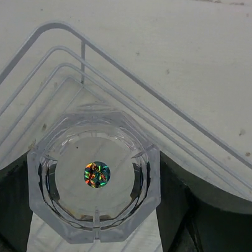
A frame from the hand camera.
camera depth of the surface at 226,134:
0.31 m
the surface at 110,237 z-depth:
0.13 m
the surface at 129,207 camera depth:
0.13 m
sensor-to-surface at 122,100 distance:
0.30 m
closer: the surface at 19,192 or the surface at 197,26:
the surface at 19,192
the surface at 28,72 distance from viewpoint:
0.29 m
